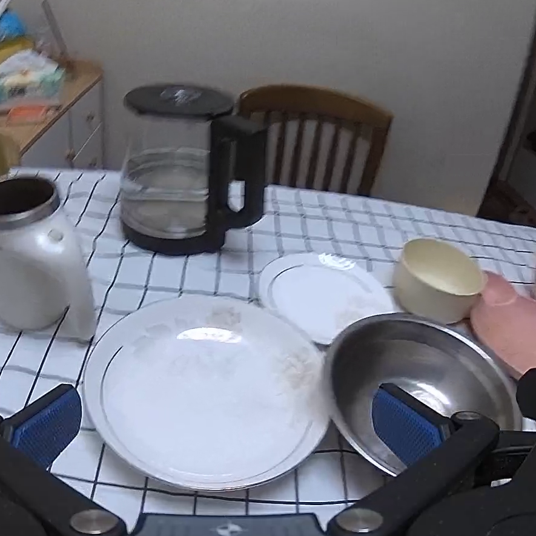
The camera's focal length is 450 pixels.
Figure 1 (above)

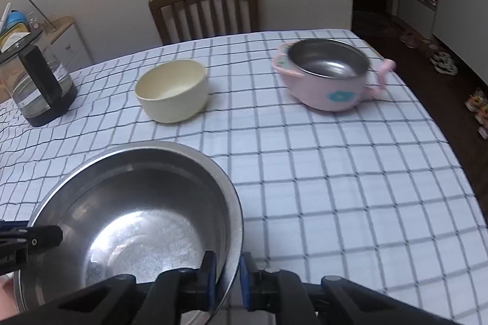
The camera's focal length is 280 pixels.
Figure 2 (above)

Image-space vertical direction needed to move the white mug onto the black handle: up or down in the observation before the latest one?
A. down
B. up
B
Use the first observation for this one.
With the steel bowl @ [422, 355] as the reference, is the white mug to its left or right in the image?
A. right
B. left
B
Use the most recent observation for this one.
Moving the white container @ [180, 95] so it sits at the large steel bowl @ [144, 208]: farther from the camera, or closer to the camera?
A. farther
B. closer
B
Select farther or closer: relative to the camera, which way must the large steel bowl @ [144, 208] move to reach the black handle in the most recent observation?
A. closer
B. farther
B
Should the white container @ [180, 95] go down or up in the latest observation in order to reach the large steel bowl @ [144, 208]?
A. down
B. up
A
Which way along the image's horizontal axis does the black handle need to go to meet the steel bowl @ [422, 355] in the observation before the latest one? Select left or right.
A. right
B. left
A
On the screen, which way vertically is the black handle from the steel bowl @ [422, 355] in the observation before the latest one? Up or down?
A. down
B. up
B
